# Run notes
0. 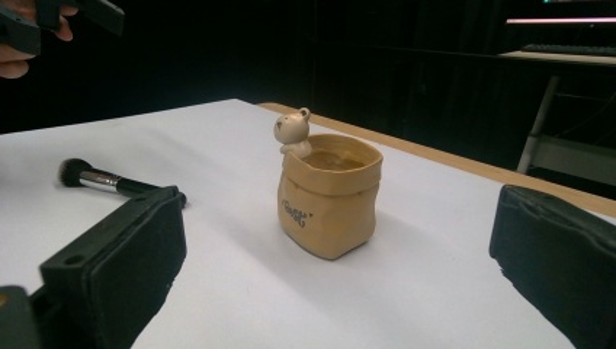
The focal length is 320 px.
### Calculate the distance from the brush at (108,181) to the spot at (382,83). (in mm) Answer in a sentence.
The real-world distance between the brush at (108,181) and the spot at (382,83) is approximately 1462 mm.

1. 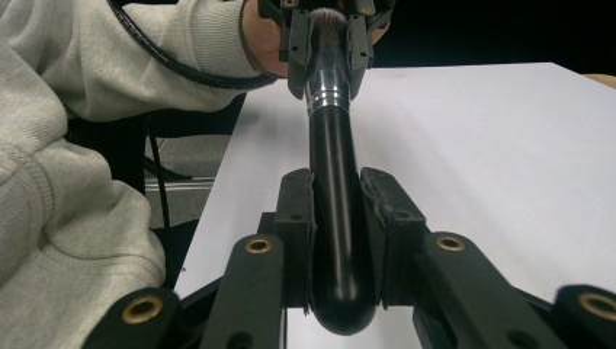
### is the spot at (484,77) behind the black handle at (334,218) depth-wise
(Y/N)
Y

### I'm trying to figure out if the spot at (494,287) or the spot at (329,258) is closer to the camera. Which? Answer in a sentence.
Between the spot at (494,287) and the spot at (329,258), the one more in the foreground is the spot at (494,287).

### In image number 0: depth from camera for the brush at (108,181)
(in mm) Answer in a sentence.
The z-distance from the camera to the brush at (108,181) is 327 mm.

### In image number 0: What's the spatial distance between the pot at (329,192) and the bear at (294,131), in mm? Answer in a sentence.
The estimated distance from the bear at (294,131) to the pot at (329,192) is 53 mm.

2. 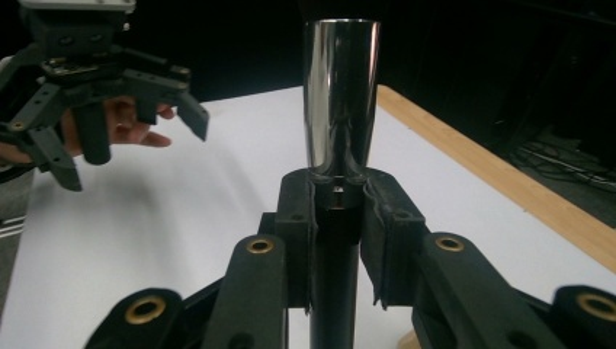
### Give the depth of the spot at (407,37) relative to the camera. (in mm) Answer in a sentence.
Judging by eye, the spot at (407,37) is 1365 mm from the camera.

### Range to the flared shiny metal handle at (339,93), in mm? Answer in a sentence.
From the lens, the flared shiny metal handle at (339,93) is about 81 mm away.

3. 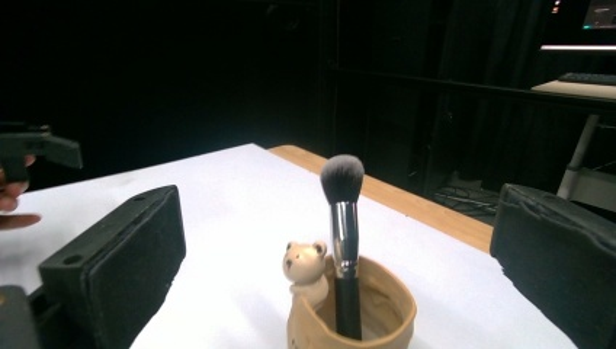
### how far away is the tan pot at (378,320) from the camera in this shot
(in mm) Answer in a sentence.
In this image, the depth of the tan pot at (378,320) is roughly 231 mm.

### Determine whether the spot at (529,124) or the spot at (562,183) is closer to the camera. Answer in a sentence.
Between the spot at (562,183) and the spot at (529,124), the nearer to the camera turns out to be the spot at (562,183).

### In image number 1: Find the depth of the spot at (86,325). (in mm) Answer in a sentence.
Measured from the camera, the spot at (86,325) is 182 mm away.

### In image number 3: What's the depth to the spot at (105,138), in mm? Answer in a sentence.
The camera's distance to the spot at (105,138) comes out to 804 mm.

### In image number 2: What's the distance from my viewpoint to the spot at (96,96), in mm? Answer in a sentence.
The camera sees the spot at (96,96) at a depth of 245 mm.

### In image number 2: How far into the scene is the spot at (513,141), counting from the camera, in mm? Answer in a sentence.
Judging by eye, the spot at (513,141) is 1477 mm from the camera.

